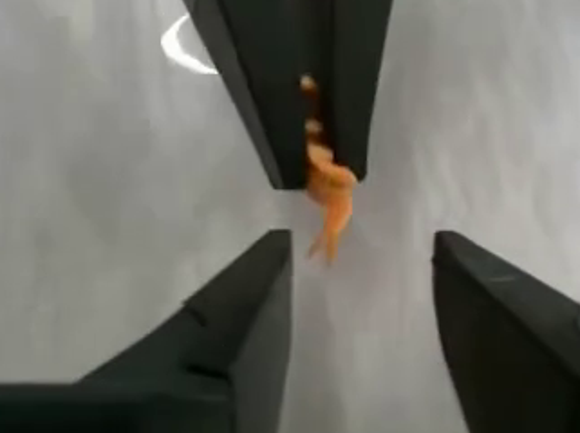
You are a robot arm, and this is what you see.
**Question:** Tell me the end-effector-frame translation to the small orange spider decoration at pixel (333, 179). A rough figure will do.
**Answer:** Estimate: 0.01 m to the left, 0.02 m up and 0.01 m back.

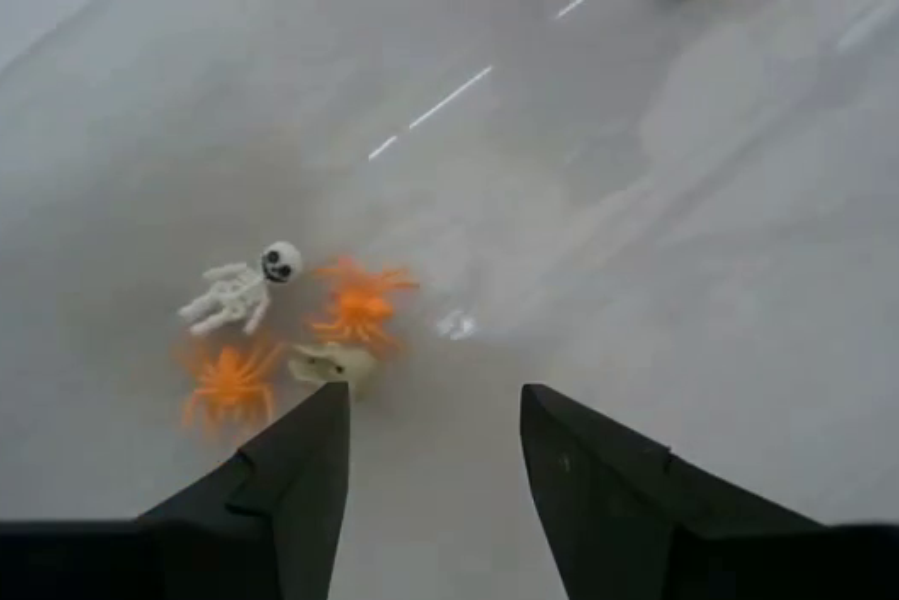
**Question:** Tell me the end-effector-frame translation to the white skeleton at pixel (237, 294). A rough figure will do.
**Answer:** Estimate: 0.05 m to the left, 0.01 m up and 0.04 m forward.

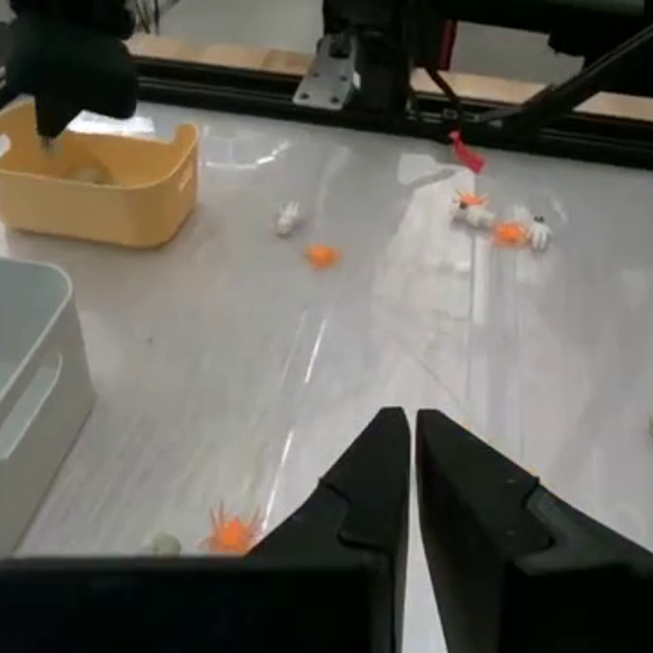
**Question:** Tell me the end-effector-frame translation to the orange spider at pixel (234, 534). A rough figure will do.
**Answer:** Estimate: 0.07 m to the left, 0.13 m down and 0.14 m forward.

